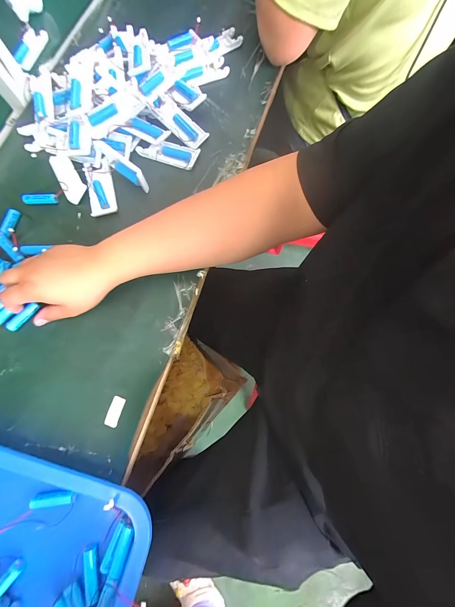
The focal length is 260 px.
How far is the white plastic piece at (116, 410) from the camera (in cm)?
33.4
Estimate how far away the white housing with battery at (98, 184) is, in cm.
41.3
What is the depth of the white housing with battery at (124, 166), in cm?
41.6
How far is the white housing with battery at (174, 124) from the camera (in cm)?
43.6
